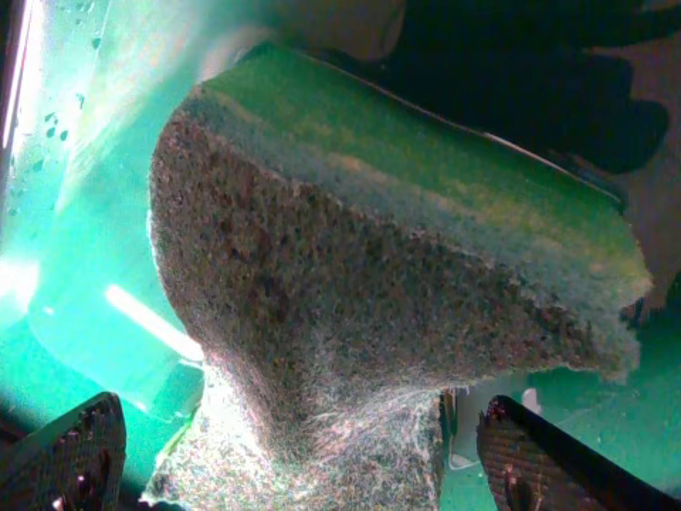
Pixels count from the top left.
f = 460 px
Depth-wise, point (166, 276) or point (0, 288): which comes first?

Of point (166, 276) and point (0, 288), the shallower in depth is point (166, 276).

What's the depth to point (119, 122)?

Point (119, 122) sits 86 millimetres from the camera.

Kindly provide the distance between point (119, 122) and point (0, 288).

Taking depth into account, point (119, 122) and point (0, 288) are 70 millimetres apart.

